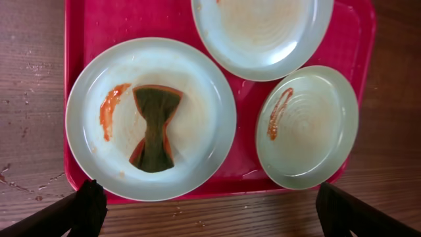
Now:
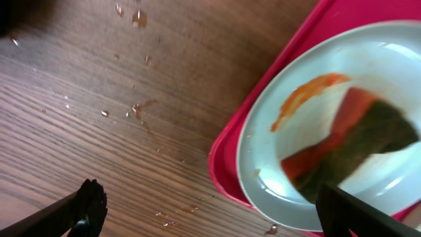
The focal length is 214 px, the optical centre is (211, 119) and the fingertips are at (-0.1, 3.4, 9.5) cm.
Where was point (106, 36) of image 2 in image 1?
out of view
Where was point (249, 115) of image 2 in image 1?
[83, 138]
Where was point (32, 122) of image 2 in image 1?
out of view
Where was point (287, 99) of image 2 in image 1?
[100, 115]
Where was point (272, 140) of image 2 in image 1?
[112, 146]
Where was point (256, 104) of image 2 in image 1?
[82, 128]
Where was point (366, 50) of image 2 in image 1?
[125, 64]
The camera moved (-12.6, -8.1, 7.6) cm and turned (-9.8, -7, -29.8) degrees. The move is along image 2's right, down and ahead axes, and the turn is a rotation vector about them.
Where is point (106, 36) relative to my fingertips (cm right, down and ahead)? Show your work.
Match in image 1: out of view, so can't triangulate
Depth ~ 14.5 cm
Right of the camera = (x - centre x) * depth / focal length = (106 - 211) * 14.5 / 214 = -7.1 cm
Down from the camera = (y - centre y) * depth / focal length = (36 - 119) * 14.5 / 214 = -5.6 cm
Offset = (right, down, depth) - fingertips = (-7.1, -5.6, 14.5) - (-0.1, 3.4, 9.5) = (-7.0, -9.0, 5.0) cm
Between the fingers? no
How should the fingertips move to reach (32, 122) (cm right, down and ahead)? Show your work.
Match in image 1: out of view, so can't triangulate
Depth ~ 17.0 cm
Right of the camera ~ -14.4 cm
Down from the camera ~ 0.3 cm
Offset = (right, down, depth) - fingertips = (-14.4, 0.3, 17.0) - (-0.1, 3.4, 9.5) = (-14.3, -3.1, 7.5) cm
Between the fingers? no
